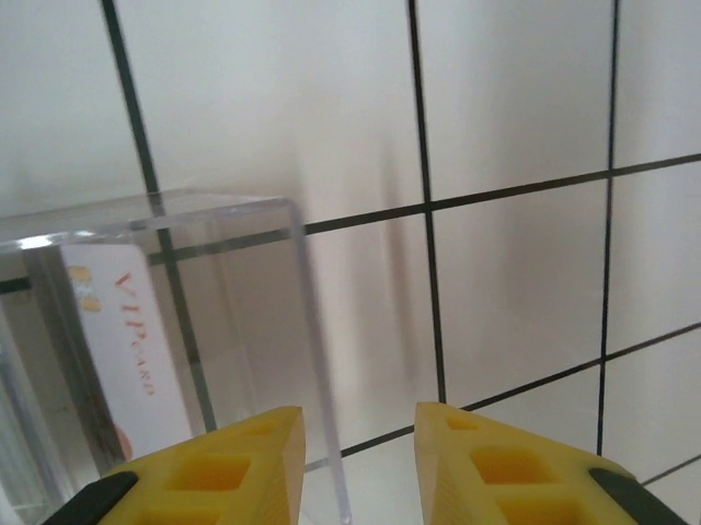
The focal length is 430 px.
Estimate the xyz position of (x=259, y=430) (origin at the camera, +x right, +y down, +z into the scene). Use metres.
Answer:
(-0.016, 0.029, 0.077)

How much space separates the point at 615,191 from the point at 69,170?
229 mm

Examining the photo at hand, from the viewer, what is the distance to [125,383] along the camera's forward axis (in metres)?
0.105

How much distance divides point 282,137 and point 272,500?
0.119 meters

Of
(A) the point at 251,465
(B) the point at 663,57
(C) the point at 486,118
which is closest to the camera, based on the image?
(A) the point at 251,465

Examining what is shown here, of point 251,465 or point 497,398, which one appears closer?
point 251,465

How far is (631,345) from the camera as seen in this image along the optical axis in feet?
0.784

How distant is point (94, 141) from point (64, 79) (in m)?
0.018

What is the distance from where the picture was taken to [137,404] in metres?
0.106

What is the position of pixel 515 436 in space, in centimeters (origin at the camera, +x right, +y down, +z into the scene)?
(2.8, 2.9, 7.2)

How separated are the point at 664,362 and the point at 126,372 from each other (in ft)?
0.929

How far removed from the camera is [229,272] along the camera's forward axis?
154mm

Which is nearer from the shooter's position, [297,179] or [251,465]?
[251,465]

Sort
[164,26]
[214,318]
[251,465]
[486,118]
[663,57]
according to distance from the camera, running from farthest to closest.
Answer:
1. [663,57]
2. [486,118]
3. [214,318]
4. [164,26]
5. [251,465]

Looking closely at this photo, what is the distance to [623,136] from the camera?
204 millimetres

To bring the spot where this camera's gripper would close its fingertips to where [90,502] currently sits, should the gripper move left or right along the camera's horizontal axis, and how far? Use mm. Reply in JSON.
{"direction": "left", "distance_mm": 36}

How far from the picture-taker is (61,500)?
0.151 meters

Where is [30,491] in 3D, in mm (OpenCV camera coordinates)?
(-108, 76, 145)

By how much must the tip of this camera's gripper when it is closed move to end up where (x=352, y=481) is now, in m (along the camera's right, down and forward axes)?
(-0.001, 0.062, 0.099)

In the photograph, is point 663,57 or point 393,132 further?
point 663,57

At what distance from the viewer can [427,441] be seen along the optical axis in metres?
0.078

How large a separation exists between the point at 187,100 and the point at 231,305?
2.78 inches

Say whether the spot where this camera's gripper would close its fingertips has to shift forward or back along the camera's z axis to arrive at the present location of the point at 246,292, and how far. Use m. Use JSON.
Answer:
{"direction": "forward", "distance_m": 0.065}

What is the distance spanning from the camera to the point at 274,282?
0.160 m

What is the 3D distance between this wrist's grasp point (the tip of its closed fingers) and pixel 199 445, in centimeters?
3.5

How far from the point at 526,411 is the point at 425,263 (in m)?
0.104

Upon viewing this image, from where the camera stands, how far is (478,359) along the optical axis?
20.3 cm
